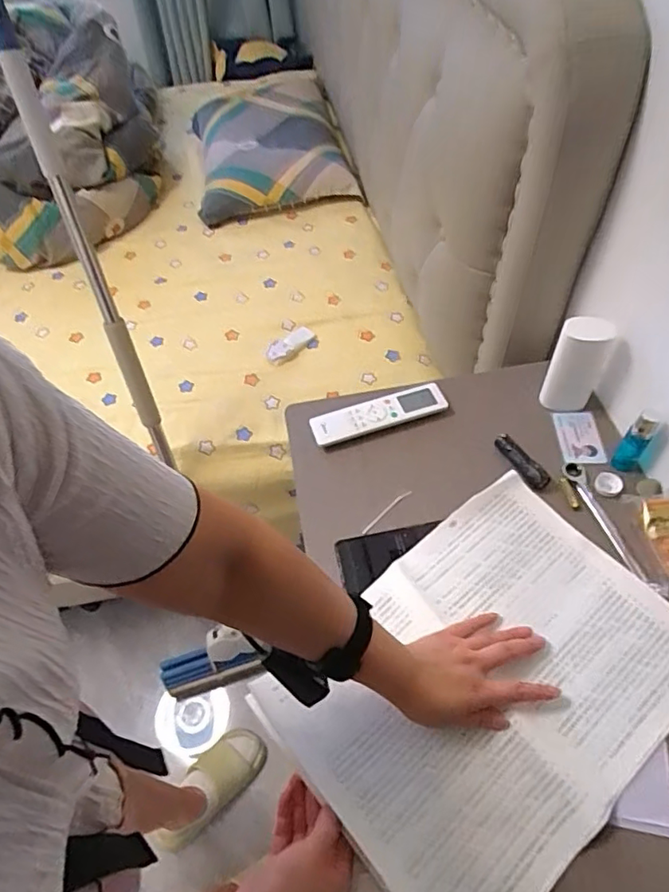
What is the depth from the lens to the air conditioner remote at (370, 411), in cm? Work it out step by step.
Edges: (313, 435), (443, 394)
Real span across the line of sight ≈ 19.8 cm
Apparent span = √((443 − 313)² + (435 − 394)²) = 136 px
Focal length ≈ 550 px
Depth = focal length × real span ÷ apparent span = 550 × 19.8 ÷ 136 = 80.1 cm
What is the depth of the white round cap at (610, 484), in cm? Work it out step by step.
Edges: (593, 484), (624, 484)
Real span across the line of sight ≈ 4.0 cm
Apparent span = 624 − 593 = 31 px
Depth = focal length × real span ÷ apparent span = 550 × 4.0 ÷ 31 = 71.0 cm
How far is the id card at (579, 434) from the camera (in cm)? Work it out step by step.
Edges: (552, 414), (607, 462)
Real span across the line of sight ≈ 10.3 cm
Apparent span = √((607 − 552)² + (462 − 414)²) = 73 px
Depth = focal length × real span ÷ apparent span = 550 × 10.3 ÷ 73 = 77.6 cm
